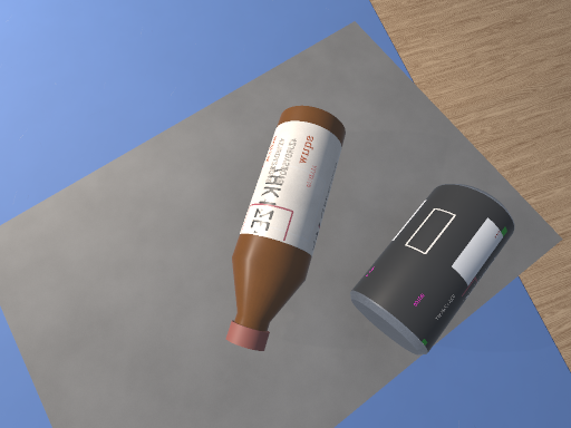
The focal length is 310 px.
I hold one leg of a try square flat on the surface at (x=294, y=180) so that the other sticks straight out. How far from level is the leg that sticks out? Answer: Approximately 87 degrees
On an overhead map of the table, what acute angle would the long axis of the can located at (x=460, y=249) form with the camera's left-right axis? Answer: Approximately 48 degrees
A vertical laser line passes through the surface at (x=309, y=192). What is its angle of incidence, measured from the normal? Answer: Approximately 29 degrees
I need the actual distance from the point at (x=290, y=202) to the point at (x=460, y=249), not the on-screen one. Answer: Approximately 4.8 inches
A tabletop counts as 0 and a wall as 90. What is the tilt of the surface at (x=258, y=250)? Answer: Approximately 17 degrees
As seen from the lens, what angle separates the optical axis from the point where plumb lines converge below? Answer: Approximately 16 degrees
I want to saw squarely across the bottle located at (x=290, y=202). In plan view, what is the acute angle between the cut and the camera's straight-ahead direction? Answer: Approximately 73 degrees
